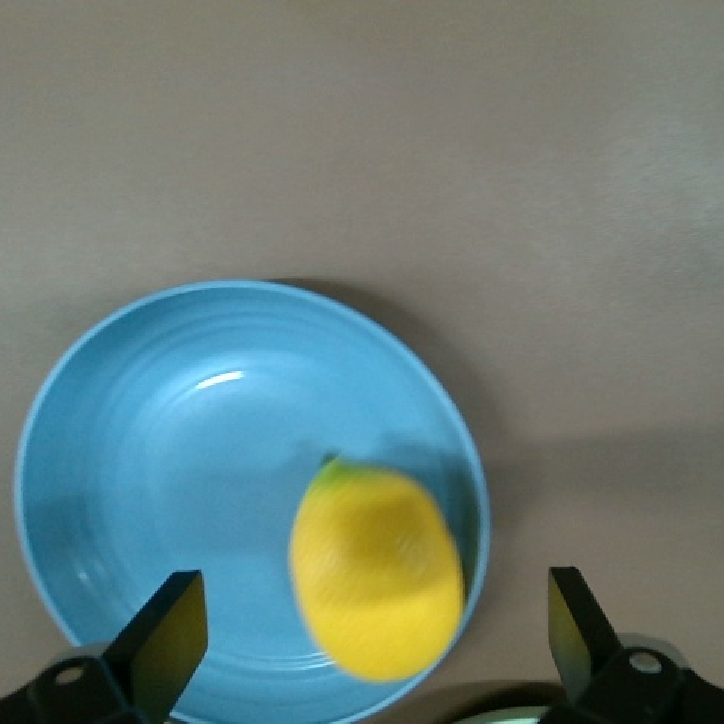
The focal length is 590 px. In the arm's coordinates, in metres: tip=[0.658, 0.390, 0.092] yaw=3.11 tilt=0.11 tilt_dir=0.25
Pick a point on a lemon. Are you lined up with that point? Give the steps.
Lemon: pixel (377, 570)
Where the gripper would land: (404, 497)
Error right in the image ≈ -0.008 m
Error up in the image ≈ -0.023 m
Image right, in the arm's axes = (cos(yaw), sin(yaw)) = (cos(3.11), sin(3.11)) = (-1.000, 0.032)
Image up, in the arm's axes = (-sin(yaw), cos(yaw)) = (-0.032, -1.000)
Move = error right · image right + error up · image up = -0.008 · (-1.000, 0.032) + (-0.023) · (-0.032, -1.000) = (0.009, 0.023) m
Goal = tip + move = (0.658, 0.390) + (0.009, 0.023) = (0.667, 0.413) m
Length of the move = √(0.009² + 0.023²) = 0.025 m
Lined up (within 0.02 m)? 0.025 ≥ 0.02, so no
